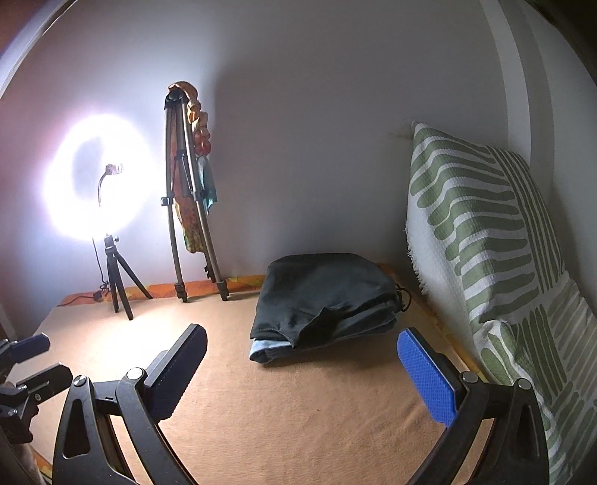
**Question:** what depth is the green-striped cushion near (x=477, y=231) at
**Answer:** Approximately 13.4 in.

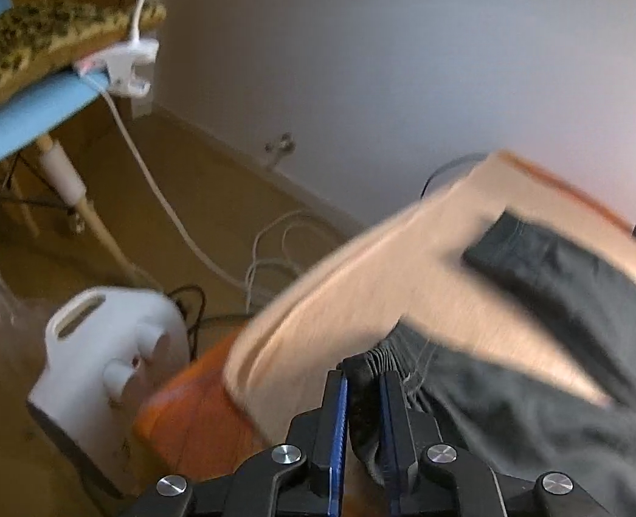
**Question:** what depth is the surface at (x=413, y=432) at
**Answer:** Approximately 3.2 in.

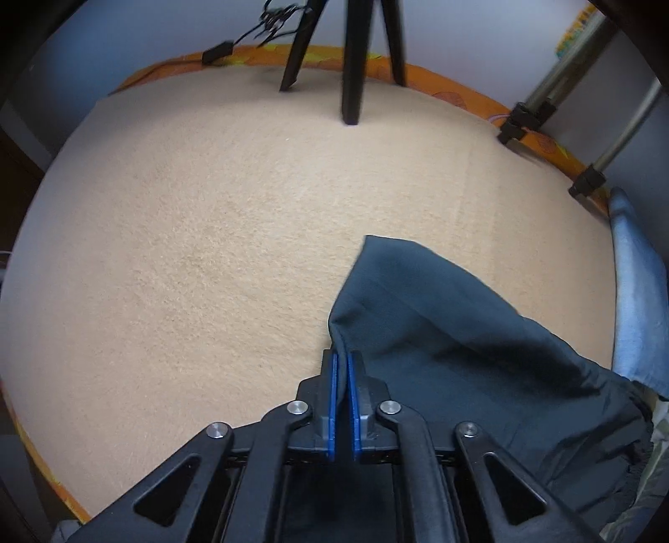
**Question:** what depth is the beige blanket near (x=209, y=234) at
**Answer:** Approximately 6.0 in.

